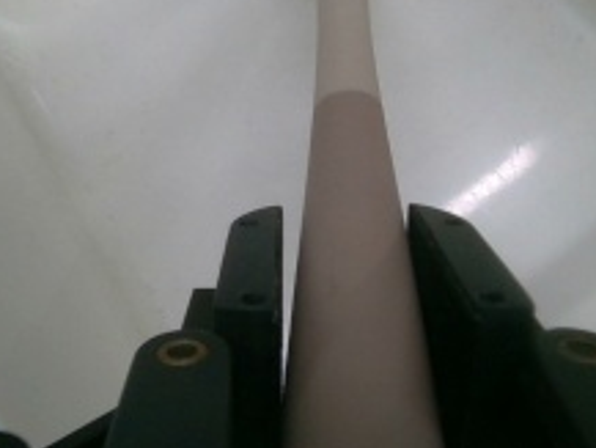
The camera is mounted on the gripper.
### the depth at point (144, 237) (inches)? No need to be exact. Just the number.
7

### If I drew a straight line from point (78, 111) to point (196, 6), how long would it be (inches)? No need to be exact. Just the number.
2

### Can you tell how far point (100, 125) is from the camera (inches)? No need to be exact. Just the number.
8

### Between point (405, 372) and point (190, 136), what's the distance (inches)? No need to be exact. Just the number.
5

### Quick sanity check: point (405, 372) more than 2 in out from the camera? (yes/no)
yes

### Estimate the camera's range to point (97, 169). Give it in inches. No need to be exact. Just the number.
7

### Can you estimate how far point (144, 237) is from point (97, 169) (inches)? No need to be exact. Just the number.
1

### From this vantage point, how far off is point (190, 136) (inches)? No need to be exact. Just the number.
8

